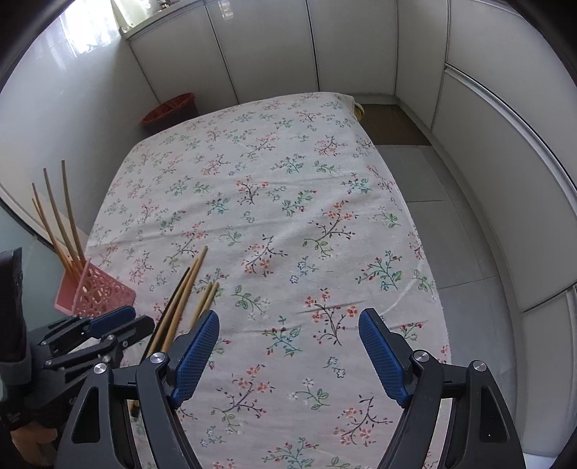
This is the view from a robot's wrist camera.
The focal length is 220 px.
### How much is the distance from the point at column 368, row 331 to the point at column 361, row 179?
1: 5.5 inches
2: 3.2 inches
3: 9.5 inches
3

### If I'm looking through this camera, how far away is the point at column 330, row 193?
1: 11.3 inches
2: 24.0 inches
1

### The point at column 393, row 126 closer than 21 inches to the lens?
1: No
2: Yes
1

### From where the camera stands, is the point at column 392, row 132 or the point at column 168, row 205 closer?
1: the point at column 168, row 205
2: the point at column 392, row 132
1

### Is the point at column 361, row 179 less than 5 inches from the camera?
1: No
2: Yes
1

